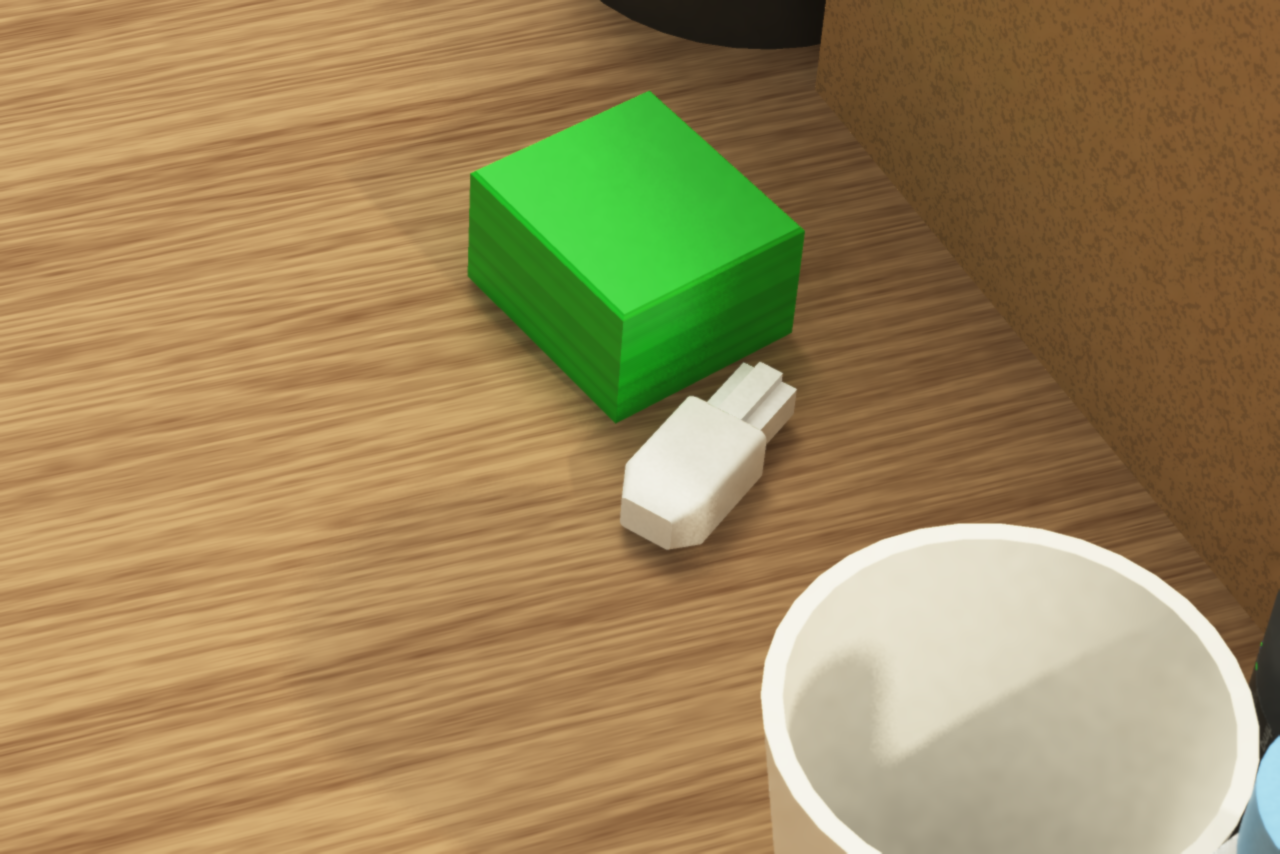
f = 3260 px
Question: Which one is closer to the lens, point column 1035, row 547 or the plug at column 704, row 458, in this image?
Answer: point column 1035, row 547

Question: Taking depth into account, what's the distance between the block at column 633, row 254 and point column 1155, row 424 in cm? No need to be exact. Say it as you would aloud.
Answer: ten centimetres

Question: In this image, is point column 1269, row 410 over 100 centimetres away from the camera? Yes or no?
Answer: no

